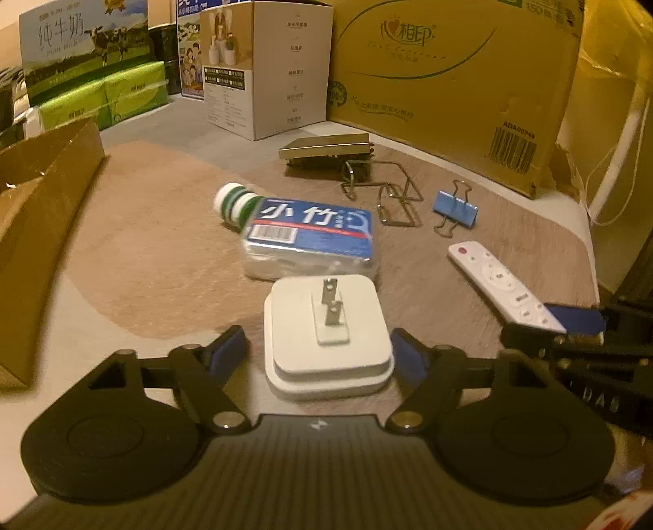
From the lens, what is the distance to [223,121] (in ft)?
1.263

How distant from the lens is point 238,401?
13.6 centimetres

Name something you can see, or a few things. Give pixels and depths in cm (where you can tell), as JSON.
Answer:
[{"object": "small green-capped bottle", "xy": [235, 202], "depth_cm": 21.4}, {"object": "blue-labelled clear box", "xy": [310, 241]}, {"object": "wooden brush", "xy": [327, 147], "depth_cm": 27.0}, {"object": "blue binder clip", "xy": [455, 208], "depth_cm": 25.4}, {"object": "white plug adapter", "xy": [327, 338], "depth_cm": 13.1}, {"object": "open cardboard box", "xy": [41, 196]}]

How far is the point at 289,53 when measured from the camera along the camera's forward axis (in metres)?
0.314

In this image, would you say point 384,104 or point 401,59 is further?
point 384,104

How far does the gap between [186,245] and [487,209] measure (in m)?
0.287

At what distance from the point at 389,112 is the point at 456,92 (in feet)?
0.325

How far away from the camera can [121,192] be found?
268 millimetres

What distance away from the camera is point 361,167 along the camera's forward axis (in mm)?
313

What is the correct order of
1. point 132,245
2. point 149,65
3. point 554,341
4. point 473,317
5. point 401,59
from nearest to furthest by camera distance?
point 554,341
point 473,317
point 132,245
point 401,59
point 149,65

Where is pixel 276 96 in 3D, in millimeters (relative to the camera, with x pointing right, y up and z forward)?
(-53, 204, 343)

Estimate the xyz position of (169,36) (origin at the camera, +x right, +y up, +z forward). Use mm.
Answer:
(-321, 481, 468)

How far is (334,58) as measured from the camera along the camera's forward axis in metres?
0.368

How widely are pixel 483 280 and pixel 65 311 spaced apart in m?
0.296

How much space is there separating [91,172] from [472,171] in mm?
476

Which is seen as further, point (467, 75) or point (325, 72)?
point (325, 72)

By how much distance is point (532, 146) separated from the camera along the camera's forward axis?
27.4 cm

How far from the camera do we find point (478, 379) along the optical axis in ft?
0.275
